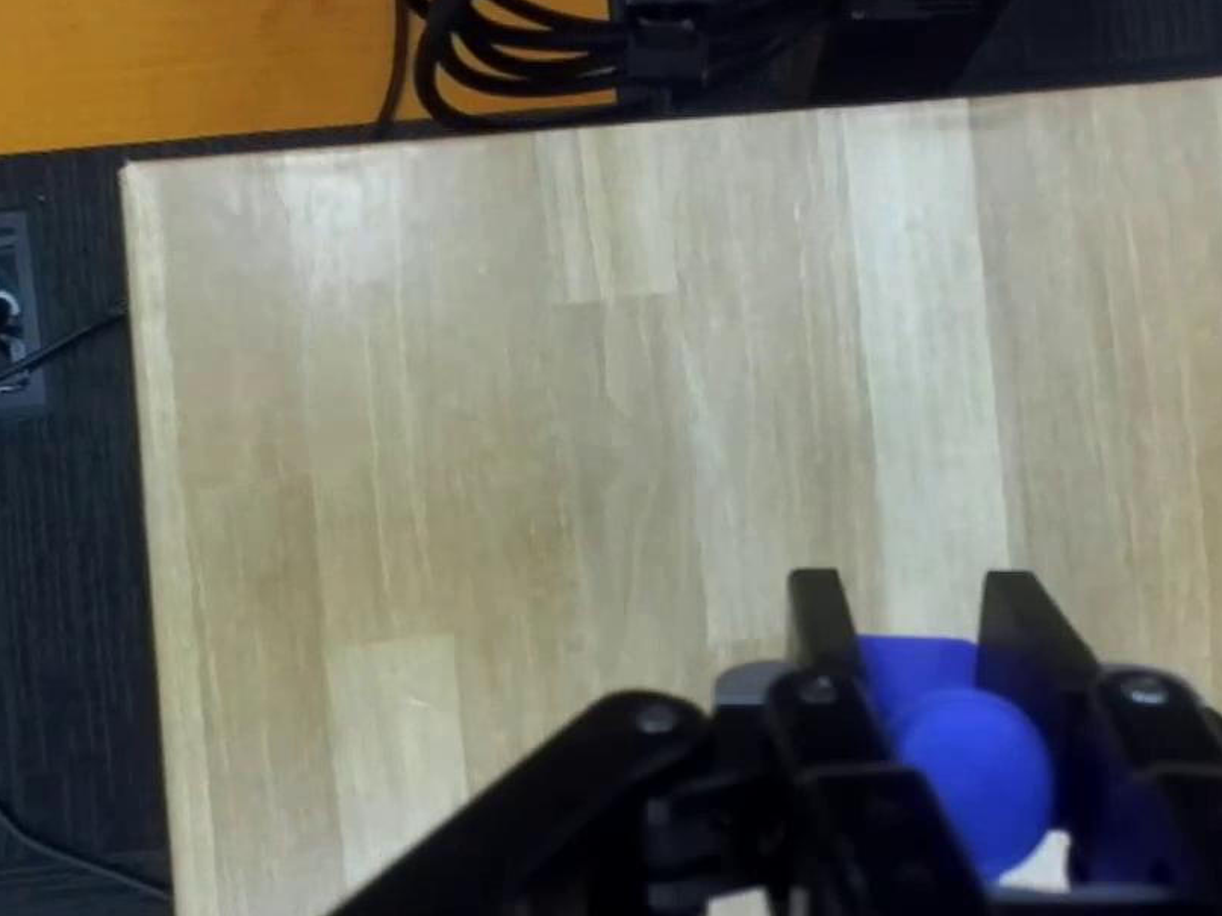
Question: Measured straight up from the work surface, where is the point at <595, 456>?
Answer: It's 0.0 inches up.

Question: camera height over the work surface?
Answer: The camera is at 9.7 inches.

